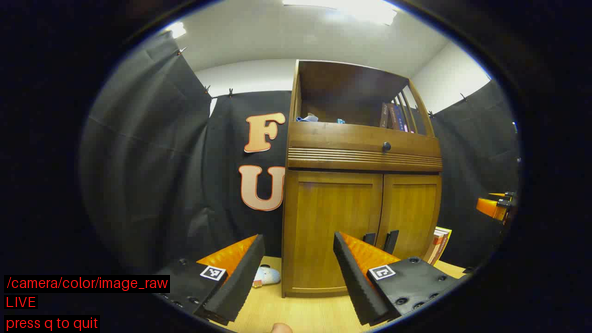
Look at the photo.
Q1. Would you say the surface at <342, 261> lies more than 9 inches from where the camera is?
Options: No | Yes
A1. No

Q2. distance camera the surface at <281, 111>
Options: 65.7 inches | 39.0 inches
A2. 39.0 inches

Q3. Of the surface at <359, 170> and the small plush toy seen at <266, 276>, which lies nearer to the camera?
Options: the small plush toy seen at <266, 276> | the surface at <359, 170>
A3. the surface at <359, 170>

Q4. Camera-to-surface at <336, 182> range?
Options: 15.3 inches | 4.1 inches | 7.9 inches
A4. 15.3 inches

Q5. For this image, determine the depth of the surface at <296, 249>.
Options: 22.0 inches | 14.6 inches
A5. 14.6 inches

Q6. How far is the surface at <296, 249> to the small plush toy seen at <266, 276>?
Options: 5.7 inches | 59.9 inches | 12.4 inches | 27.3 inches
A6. 12.4 inches

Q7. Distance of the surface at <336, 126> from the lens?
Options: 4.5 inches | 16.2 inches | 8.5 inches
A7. 16.2 inches

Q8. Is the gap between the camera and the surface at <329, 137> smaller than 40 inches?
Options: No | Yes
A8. Yes

